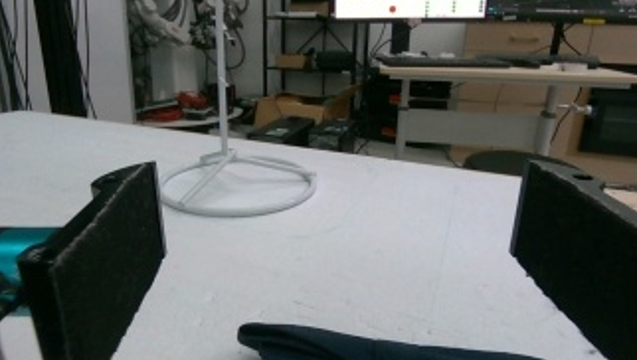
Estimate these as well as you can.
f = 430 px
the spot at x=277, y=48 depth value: 368.1 cm
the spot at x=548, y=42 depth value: 232.7 cm
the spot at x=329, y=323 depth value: 21.0 cm
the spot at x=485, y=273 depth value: 25.6 cm
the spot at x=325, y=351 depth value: 14.7 cm
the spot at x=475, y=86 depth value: 250.4 cm
